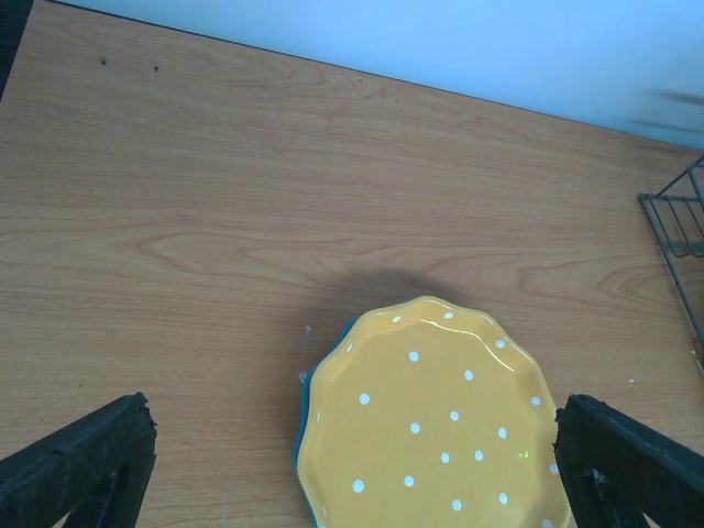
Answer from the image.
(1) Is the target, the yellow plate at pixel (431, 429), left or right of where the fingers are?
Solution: right
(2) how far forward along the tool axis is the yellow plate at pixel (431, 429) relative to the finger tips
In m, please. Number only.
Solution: 0.143
